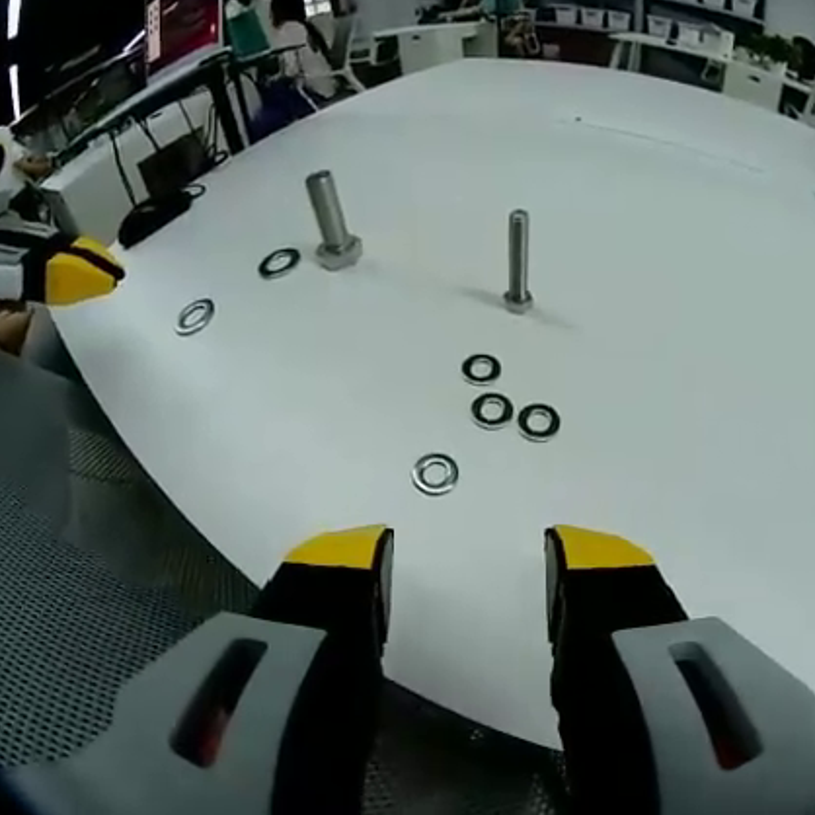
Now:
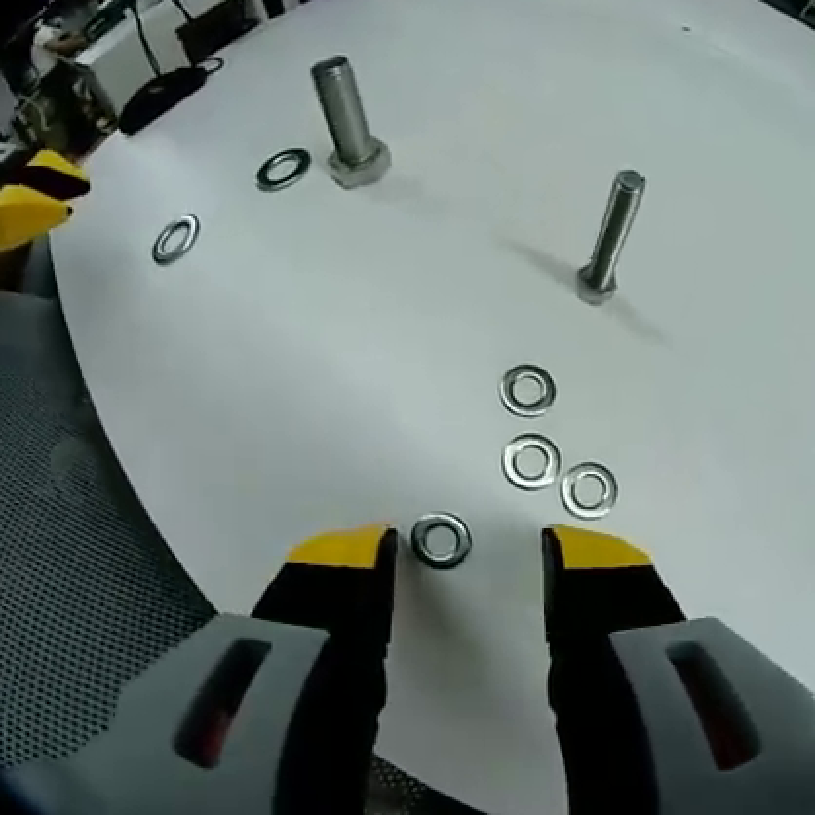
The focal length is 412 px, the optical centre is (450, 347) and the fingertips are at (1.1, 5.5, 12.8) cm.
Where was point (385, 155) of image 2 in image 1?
[358, 245]
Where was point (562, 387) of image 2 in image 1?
[504, 364]
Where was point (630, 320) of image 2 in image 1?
[549, 320]
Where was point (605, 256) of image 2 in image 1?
[517, 275]
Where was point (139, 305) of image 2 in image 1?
[167, 367]
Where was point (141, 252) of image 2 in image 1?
[163, 328]
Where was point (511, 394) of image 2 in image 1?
[469, 374]
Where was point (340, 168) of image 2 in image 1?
[326, 256]
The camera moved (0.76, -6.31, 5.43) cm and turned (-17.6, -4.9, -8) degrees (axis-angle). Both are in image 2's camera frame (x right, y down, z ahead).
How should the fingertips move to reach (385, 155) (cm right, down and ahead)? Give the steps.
Match in image 1: (358, 245)
Lens distortion: too large to triangulate
Depth ≈ 19.6 cm
Right of the camera ≈ -3.4 cm
Down from the camera ≈ -10.1 cm
Offset = (right, down, depth) − fingertips = (-3.4, -10.1, 19.6) − (1.1, 5.5, 12.8) = (-4.5, -15.6, 6.8) cm
Would the fingertips close on that exact spot? no
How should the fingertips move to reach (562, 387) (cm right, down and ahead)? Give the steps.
Match in image 1: (504, 364)
Lens distortion: small
Without the rotation = (504, 364) rotated by (17.6, 4.9, 8) degrees = (549, 245)
Shift in y = 245 − 387 = -142 px
Pixels from centre = 245 − 347 = -102 px
Depth = (focal length × move down − pixels from centre × move ahead) / shift = (412 × (-6.31) − (-102) × 5.43) / (-142) = (-2599.72 − (-553.86)) / (-142) = -2045.86 / (-142) = 14.4 cm
Right of the camera = (x − centre x) × depth / focal length = (562 − 450) × 14.4 / 412 = 3.9 cm
Down from the camera = (y − centre y) × depth / focal length = (387 − 347) × 14.4 / 412 = 1.4 cm
Offset = (right, down, depth) − fingertips = (3.9, 1.4, 14.4) − (1.1, 5.5, 12.8) = (2.8, -4.1, 1.6) cm
Would the fingertips close on that exact spot? no
